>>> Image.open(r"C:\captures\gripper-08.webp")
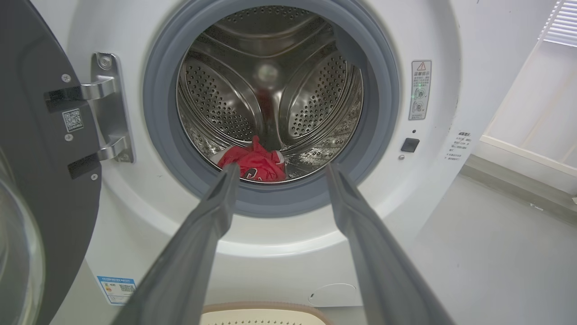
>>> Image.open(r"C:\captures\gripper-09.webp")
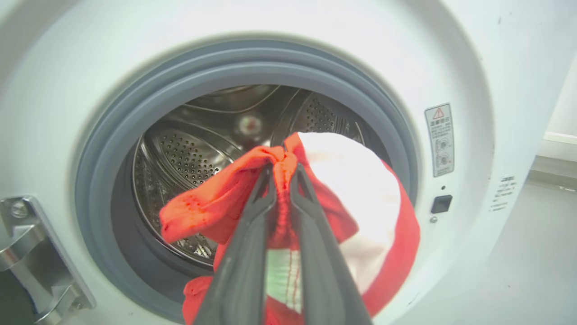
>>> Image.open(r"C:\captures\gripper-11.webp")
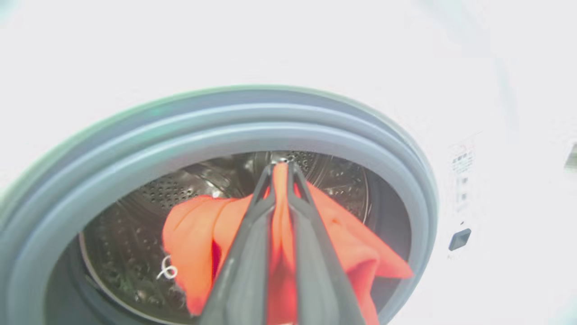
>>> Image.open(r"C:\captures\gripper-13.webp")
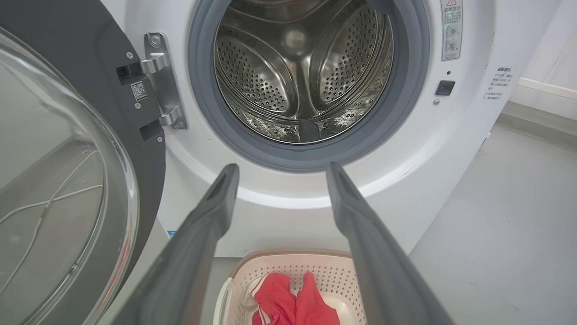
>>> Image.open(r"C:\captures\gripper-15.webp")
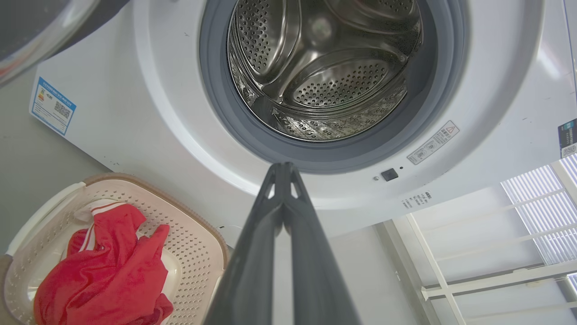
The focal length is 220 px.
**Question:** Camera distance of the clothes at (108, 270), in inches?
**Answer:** 13.6 inches

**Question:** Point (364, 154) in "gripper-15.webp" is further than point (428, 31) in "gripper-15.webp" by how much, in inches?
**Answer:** 4.7 inches

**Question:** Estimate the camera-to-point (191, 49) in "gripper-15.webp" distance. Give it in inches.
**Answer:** 12.1 inches

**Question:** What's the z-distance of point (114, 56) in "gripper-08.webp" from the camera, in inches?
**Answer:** 9.7 inches

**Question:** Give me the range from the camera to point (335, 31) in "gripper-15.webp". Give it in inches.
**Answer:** 24.2 inches

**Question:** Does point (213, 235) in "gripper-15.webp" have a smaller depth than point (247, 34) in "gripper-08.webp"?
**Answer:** yep

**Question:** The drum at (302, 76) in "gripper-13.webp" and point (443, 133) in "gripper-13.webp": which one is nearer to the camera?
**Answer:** point (443, 133) in "gripper-13.webp"

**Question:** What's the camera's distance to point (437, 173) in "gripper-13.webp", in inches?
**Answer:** 16.2 inches

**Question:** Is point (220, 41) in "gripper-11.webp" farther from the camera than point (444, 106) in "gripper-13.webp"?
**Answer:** nope

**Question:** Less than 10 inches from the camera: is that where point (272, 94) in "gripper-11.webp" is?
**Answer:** yep

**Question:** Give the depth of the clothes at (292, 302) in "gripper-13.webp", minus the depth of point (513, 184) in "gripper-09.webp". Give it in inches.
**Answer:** 7.8 inches

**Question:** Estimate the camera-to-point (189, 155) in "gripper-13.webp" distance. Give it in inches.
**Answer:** 16.1 inches

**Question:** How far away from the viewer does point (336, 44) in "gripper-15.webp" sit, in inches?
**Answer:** 25.2 inches

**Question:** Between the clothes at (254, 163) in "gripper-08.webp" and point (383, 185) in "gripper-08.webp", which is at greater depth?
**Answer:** the clothes at (254, 163) in "gripper-08.webp"

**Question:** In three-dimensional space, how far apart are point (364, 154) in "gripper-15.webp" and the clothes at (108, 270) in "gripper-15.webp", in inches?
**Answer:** 18.1 inches

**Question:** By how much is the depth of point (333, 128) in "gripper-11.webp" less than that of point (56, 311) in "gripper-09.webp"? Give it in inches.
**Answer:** 1.3 inches

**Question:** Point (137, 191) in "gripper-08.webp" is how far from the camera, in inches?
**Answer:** 13.6 inches

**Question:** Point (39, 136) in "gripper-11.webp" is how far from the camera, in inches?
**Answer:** 3.8 inches

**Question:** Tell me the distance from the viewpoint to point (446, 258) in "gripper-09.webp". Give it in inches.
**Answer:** 11.3 inches

